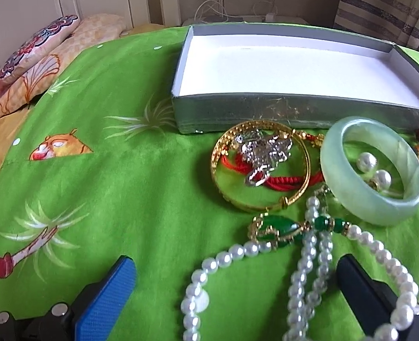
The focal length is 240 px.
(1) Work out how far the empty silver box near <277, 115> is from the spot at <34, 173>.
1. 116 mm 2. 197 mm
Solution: 2.
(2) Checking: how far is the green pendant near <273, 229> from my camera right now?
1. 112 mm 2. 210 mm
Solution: 1.
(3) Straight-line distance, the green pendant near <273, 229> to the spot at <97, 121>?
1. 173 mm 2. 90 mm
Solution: 1.
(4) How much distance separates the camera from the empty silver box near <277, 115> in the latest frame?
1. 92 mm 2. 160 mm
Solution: 2.
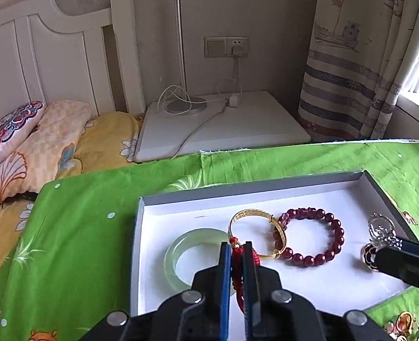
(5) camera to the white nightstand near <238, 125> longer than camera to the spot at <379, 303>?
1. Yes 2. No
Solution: 1.
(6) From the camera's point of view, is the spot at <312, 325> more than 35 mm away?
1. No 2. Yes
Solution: 2.
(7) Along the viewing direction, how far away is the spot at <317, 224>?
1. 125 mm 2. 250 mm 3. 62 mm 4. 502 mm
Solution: 2.
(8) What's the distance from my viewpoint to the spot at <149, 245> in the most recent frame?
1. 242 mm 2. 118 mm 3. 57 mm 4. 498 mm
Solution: 1.
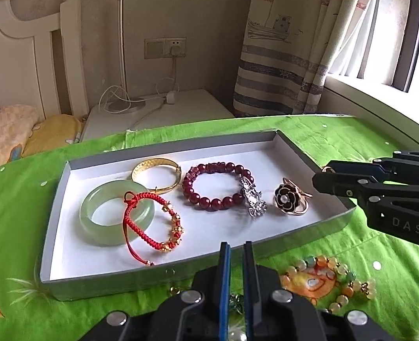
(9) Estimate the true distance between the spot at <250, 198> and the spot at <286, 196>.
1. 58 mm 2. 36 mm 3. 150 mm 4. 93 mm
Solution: 2.
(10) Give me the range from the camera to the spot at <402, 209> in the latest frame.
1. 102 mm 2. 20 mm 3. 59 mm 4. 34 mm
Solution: 1.
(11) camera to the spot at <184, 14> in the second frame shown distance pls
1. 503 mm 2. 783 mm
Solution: 2.
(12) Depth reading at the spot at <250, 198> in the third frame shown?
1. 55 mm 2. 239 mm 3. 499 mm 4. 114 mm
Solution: 2.
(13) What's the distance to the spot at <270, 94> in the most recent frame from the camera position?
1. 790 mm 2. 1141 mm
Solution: 1.
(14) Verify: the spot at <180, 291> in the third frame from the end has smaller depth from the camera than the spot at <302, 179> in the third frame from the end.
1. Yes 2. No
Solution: 1.
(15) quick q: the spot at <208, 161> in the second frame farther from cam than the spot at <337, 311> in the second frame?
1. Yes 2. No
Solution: 1.
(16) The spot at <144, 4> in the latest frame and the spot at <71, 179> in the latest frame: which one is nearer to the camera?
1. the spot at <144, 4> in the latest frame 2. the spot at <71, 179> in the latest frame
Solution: 2.
